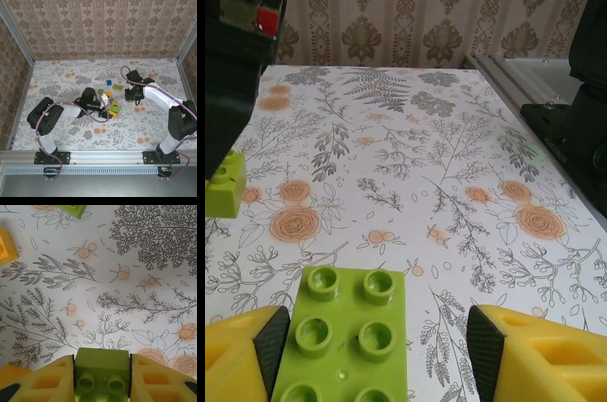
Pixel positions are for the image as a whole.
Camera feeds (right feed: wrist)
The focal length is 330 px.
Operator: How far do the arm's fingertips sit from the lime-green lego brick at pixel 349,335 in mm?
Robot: about 12 millimeters
